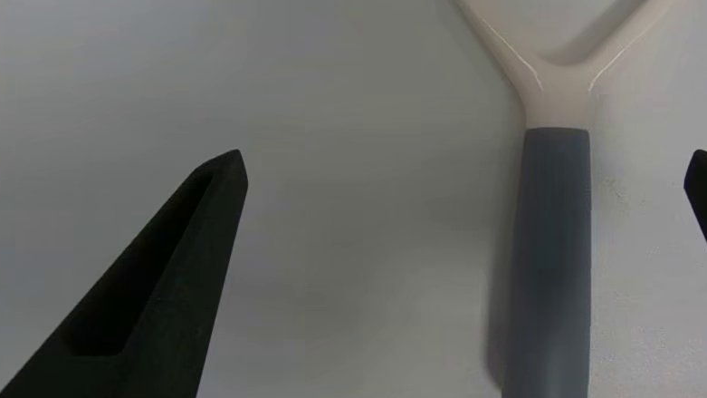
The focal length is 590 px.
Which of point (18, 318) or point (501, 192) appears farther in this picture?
point (18, 318)

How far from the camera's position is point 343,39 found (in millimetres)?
177

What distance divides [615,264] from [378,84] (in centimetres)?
8.8

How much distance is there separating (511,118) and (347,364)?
0.296ft

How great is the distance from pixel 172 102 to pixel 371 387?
4.21 inches

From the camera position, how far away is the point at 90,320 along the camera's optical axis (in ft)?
0.271

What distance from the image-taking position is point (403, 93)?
0.174 meters

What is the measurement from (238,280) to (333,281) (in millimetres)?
30

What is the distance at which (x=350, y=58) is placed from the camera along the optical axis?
0.177 m

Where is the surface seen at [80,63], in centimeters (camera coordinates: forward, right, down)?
(19.3, -8.4, -4.2)

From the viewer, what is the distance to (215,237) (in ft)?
0.344

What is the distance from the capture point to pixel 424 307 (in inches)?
6.94

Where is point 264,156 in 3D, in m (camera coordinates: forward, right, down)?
(0.183, -0.026, -0.013)

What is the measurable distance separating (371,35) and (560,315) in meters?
0.097

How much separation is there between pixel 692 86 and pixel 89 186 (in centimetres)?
18.6

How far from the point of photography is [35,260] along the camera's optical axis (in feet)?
0.653

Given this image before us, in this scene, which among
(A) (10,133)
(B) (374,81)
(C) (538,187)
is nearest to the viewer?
(C) (538,187)

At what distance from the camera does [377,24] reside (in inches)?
6.88

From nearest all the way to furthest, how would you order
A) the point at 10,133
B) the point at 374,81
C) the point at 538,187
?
the point at 538,187 → the point at 374,81 → the point at 10,133

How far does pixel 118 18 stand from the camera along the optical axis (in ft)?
0.623

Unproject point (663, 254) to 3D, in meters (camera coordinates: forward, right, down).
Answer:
(0.162, 0.091, 0.016)
